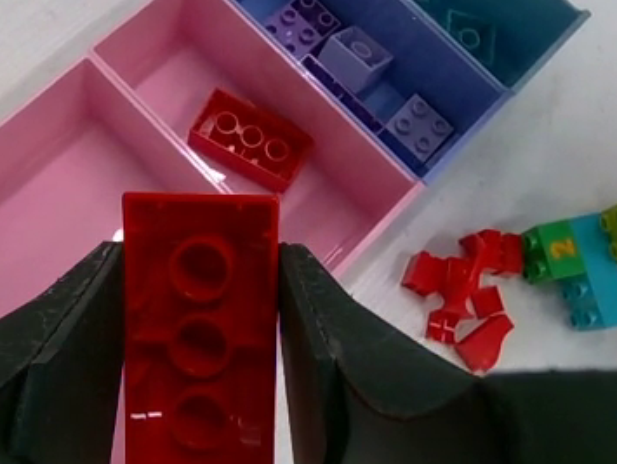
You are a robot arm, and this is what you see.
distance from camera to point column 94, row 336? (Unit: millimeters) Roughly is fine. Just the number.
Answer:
111
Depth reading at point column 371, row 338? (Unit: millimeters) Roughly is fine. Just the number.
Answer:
93
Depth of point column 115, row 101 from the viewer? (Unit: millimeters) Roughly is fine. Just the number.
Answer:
336
